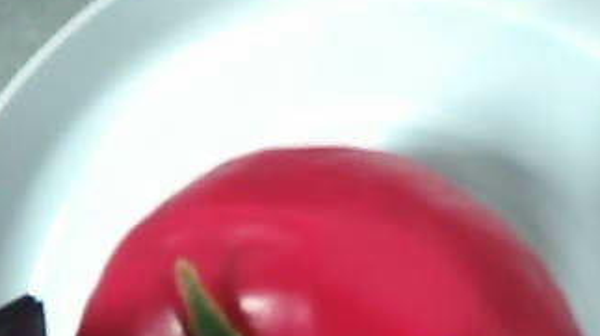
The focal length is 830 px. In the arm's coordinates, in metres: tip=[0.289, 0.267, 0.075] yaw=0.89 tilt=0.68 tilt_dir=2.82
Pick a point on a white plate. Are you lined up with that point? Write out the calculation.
White plate: pixel (500, 47)
Going straight down, the gripper lands at: (359, 319)
Error right in the image ≈ 0.019 m
Error up in the image ≈ 0.053 m
Image right, in the arm's axes = (cos(yaw), sin(yaw)) = (cos(0.89), sin(0.89)) = (0.629, 0.777)
Image up, in the arm's axes = (-sin(yaw), cos(yaw)) = (-0.777, 0.629)
Move = error right × image right + error up × image up = 0.019 × (0.629, 0.777) + 0.053 × (-0.777, 0.629) = (-0.029, 0.048) m
New position = tip + move = (0.289, 0.267) + (-0.029, 0.048) = (0.260, 0.315) m
Distance to move = √((-0.029)² + 0.048²) = 0.056 m
Lined up (within 0.02 m)? 0.056 ≥ 0.02, so no
